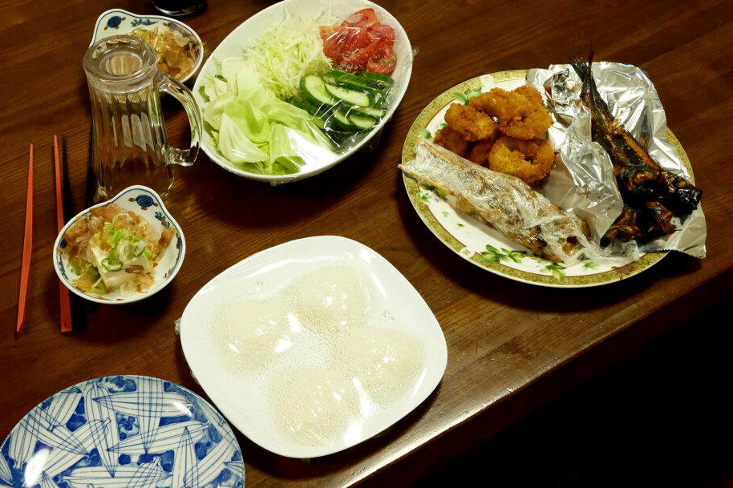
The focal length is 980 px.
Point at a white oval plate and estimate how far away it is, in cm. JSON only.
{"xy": [488, 238], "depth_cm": 89.1}
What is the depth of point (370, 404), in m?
0.789
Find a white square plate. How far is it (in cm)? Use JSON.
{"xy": [271, 282], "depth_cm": 85.0}
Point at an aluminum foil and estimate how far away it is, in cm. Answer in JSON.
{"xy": [594, 164], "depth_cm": 90.1}
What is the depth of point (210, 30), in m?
1.084
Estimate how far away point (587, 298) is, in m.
0.881
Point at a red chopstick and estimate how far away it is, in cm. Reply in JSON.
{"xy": [59, 227], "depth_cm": 90.4}
